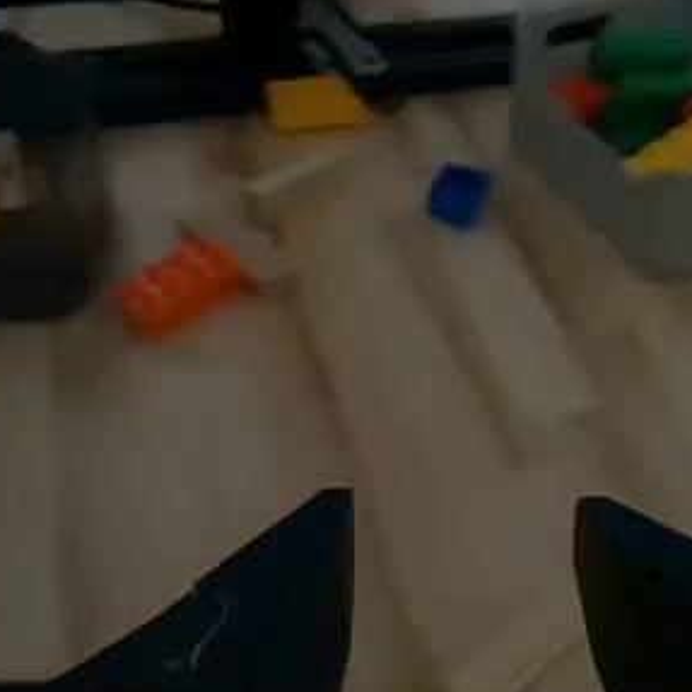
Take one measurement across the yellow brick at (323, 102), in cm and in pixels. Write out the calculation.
Physical size ≈ 6.6 cm
Endpoints: (269, 108), (360, 98)
Size in the image = sqrt((360 - 269)^2 + (108 - 98)^2) = 92 px
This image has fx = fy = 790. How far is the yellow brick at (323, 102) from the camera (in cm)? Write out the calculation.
Distance from the camera = focal length * physical size / size in the image = 790 * 6.6 / 92 = 56.7 cm
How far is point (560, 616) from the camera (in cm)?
32.7
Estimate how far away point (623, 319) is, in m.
0.461
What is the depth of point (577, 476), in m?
0.389
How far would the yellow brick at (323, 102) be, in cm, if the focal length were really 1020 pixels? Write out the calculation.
Distance from the camera = focal length * physical size / size in the image = 1020 * 6.6 / 92 = 73.2 cm
